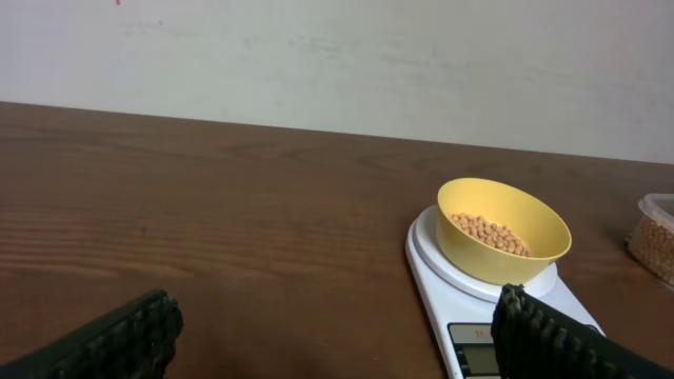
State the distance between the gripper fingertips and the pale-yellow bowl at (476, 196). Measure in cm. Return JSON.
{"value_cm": 30.8}

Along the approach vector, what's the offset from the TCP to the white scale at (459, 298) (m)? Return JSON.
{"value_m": 0.154}

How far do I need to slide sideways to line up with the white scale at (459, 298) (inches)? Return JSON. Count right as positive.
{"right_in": 4.1}

